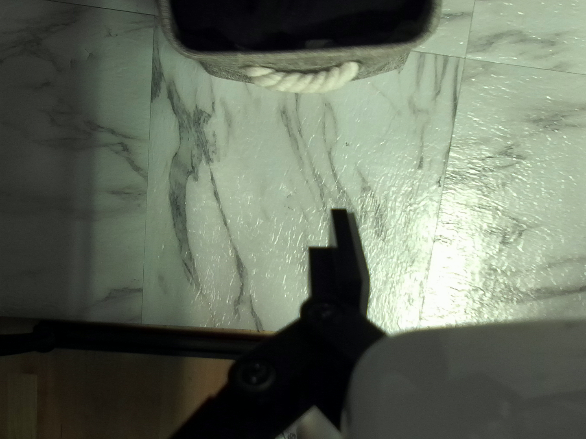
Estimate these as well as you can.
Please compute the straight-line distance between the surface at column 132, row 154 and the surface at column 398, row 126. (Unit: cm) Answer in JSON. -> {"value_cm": 27.2}
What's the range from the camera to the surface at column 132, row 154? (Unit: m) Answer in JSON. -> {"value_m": 0.437}
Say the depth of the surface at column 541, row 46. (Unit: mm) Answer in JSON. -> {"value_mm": 458}
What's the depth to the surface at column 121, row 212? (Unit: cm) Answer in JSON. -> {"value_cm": 44.6}
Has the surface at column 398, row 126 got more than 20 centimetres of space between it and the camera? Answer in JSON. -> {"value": true}
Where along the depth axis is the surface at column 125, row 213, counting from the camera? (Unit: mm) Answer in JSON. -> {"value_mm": 447}
